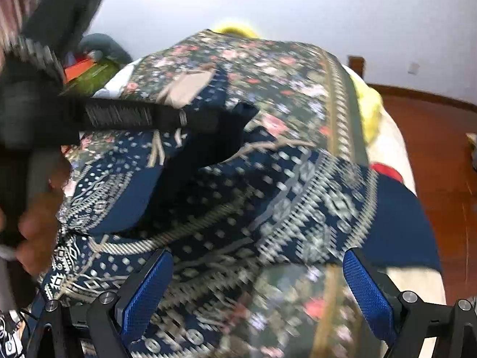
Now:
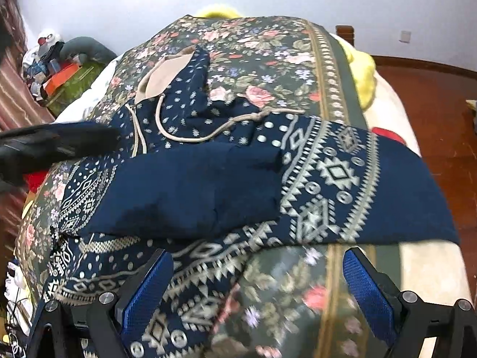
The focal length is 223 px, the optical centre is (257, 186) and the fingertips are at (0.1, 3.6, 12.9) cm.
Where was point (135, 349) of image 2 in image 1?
[151, 346]
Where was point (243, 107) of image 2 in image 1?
[260, 134]
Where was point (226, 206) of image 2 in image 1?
[241, 223]
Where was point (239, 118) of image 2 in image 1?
[256, 144]
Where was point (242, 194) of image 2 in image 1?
[256, 214]
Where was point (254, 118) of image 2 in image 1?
[270, 147]
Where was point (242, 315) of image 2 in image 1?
[249, 319]
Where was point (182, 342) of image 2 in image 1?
[198, 340]
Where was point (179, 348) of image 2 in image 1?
[195, 345]
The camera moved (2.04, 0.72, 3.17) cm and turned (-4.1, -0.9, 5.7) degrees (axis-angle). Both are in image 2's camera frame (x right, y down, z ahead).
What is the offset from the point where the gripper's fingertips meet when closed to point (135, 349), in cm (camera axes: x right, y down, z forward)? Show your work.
Same point in image 1: (151, 346)
Lens distortion: too large to triangulate
Depth by eye ≈ 12.5 cm
Right of the camera ≈ -9.9 cm
Down from the camera ≈ 13.3 cm
Offset = (right, down, depth) − fingertips = (-9.9, 13.3, 12.5) − (0.1, 3.6, 12.9) = (-10.0, 9.7, -0.4) cm
Between the fingers? no
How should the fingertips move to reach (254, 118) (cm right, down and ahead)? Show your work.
Same point in image 1: (270, 147)
Lens distortion: too large to triangulate
Depth by eye ≈ 25.7 cm
Right of the camera ≈ -0.4 cm
Down from the camera ≈ -8.1 cm
Offset = (right, down, depth) − fingertips = (-0.4, -8.1, 25.7) − (0.1, 3.6, 12.9) = (-0.5, -11.7, 12.8) cm
Between the fingers? no
